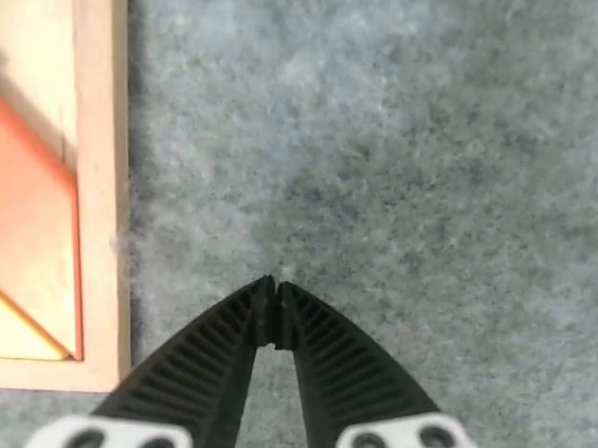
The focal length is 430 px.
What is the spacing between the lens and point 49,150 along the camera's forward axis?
11.4 centimetres

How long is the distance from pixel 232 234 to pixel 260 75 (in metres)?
0.044

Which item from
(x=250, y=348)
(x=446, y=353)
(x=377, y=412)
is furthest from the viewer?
(x=446, y=353)

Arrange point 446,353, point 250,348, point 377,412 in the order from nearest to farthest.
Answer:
point 377,412 → point 250,348 → point 446,353

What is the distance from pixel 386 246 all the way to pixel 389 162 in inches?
0.97

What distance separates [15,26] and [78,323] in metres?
0.079

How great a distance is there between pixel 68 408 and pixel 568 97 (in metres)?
0.175

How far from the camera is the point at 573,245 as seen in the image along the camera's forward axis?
12.6 cm

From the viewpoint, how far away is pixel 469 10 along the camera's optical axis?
0.112 metres

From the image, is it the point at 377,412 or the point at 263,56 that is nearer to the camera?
the point at 377,412

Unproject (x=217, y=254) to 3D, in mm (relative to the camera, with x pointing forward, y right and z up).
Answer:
(124, -24, -9)

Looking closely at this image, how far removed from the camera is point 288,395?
0.133m

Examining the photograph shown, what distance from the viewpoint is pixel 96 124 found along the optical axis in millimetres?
108

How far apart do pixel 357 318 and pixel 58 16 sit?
0.379 ft

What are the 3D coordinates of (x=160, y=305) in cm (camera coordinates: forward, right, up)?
(12.7, -4.1, -2.4)

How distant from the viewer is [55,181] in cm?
11.0

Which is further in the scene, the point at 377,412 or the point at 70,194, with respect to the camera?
the point at 70,194

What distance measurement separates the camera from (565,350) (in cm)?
13.4

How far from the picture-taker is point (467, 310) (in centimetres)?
13.0

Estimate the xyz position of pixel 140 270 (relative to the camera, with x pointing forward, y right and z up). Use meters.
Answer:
(0.125, -0.046, -0.013)

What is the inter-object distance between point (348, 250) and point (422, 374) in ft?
0.157

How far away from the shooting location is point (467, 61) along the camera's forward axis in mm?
114

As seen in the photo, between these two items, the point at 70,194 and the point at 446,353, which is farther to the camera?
the point at 446,353
